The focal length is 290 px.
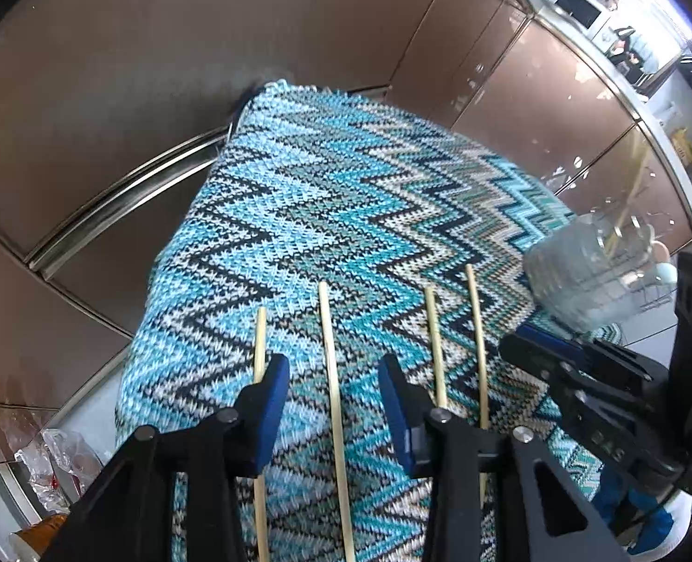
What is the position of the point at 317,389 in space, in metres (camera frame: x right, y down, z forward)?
(-0.016, 0.061, 0.152)

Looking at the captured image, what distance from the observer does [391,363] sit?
0.371 ft

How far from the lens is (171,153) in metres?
0.223

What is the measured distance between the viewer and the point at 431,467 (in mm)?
66

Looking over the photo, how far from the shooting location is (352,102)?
0.867 ft

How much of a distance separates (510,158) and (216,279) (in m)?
1.050

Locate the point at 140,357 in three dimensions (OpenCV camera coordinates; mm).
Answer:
(-116, 43, 127)

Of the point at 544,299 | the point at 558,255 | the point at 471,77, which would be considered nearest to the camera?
the point at 558,255

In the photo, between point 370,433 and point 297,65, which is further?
point 297,65

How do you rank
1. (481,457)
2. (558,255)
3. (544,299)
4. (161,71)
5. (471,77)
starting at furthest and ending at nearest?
(471,77)
(544,299)
(558,255)
(161,71)
(481,457)

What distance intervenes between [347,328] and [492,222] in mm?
191

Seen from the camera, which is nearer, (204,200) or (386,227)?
(204,200)

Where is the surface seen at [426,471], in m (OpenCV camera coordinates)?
(0.024, 0.054, 0.066)

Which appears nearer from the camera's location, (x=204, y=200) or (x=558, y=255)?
(x=204, y=200)

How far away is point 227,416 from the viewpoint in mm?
76

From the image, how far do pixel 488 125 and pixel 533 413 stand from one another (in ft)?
3.208

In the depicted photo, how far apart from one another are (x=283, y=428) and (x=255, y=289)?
82mm

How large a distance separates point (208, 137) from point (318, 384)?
0.859ft

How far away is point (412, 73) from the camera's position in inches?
16.67

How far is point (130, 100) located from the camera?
0.141 meters

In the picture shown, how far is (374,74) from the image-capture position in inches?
14.18

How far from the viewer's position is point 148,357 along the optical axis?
0.128 meters

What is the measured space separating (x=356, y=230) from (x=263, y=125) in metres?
0.133
